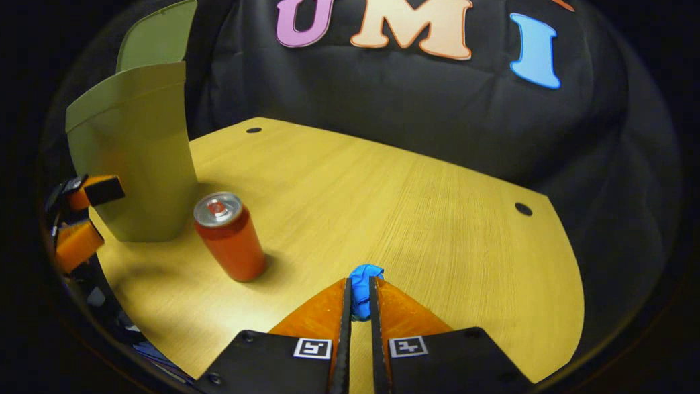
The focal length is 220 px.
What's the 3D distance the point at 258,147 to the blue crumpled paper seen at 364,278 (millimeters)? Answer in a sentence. The straight-line distance between the point at 258,147 and the blue crumpled paper seen at 364,278 is 521 mm.
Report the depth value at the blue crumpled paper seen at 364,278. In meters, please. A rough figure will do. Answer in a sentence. The distance between the lens and the blue crumpled paper seen at 364,278 is 0.15 m.
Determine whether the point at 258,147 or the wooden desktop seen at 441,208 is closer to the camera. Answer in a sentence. The nearer to the camera, of the point at 258,147 and the wooden desktop seen at 441,208, is the wooden desktop seen at 441,208.
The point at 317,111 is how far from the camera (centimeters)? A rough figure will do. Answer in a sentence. The point at 317,111 is at a depth of 72 cm.
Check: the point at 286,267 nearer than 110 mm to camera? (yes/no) no
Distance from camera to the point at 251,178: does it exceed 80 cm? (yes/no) no
